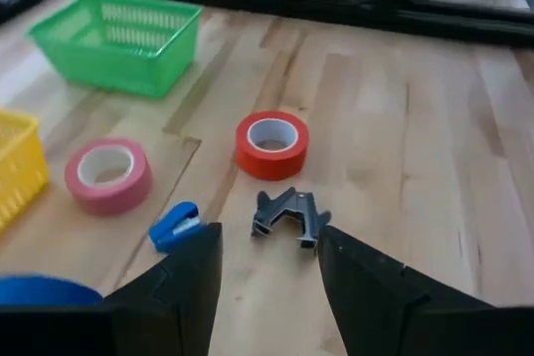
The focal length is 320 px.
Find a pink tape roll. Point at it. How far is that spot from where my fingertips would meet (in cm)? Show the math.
Where the fingertips would meet: at (271, 238), depth ≈ 11.0 cm
Pink tape roll: at (109, 195), depth ≈ 22.8 cm
Ahead = object depth - fingertip depth = 22.8 - 11.0 = 11.8 cm
Right of the fingertips ≈ -10.3 cm
Down from the fingertips ≈ -0.9 cm
Distance = √(ahead² + right² + down²) = √(11.8² + (-10.3)² + (-0.9)²) = 15.7 cm
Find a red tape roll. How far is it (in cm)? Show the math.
Pixel: (272, 125)
Opposite edges: (236, 146), (307, 146)
Apparent span = 307 - 236 = 71 px
Actual span ≈ 5.7 cm
Depth = focal length × actual span / apparent span = 320 × 5.7 / 71 = 25.7 cm
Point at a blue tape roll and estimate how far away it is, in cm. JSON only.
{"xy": [23, 289], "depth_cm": 14.8}
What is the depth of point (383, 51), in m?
0.404
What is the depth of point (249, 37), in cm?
42.7
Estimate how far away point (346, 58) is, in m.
0.393
